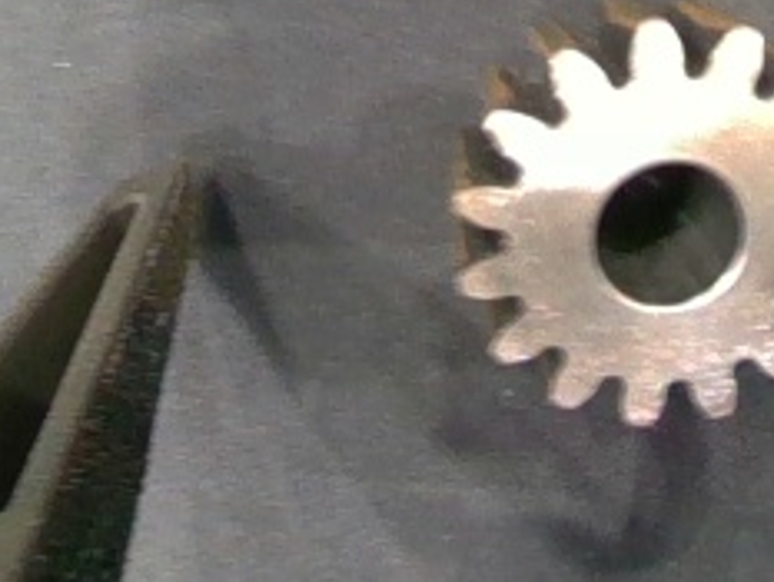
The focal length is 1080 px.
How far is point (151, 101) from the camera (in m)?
0.13
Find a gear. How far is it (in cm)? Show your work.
Pixel: (656, 237)
Endpoints: (608, 377), (736, 23)
Size in the image = sqrt((736 - 608)**2 + (377 - 23)**2) = 376 px
Physical size ~ 3.9 cm
Depth = focal length * physical size / size in the image = 1080 * 3.9 / 376 = 11.2 cm
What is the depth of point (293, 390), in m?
0.14
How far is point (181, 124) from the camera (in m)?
0.13
